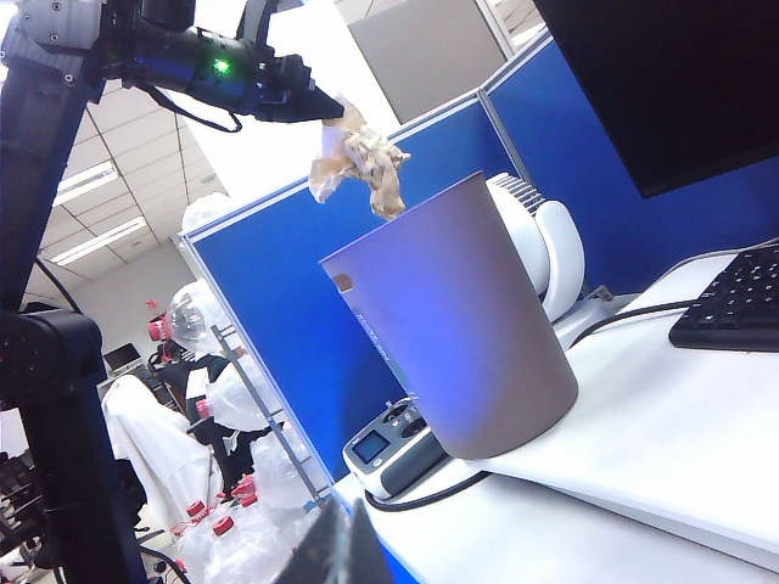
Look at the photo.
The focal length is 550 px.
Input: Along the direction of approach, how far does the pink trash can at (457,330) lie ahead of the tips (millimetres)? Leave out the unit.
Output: 364
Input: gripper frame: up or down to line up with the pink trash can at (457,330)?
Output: down
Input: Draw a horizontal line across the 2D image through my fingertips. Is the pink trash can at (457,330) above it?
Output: yes
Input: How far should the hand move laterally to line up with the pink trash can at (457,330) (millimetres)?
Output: right by 58
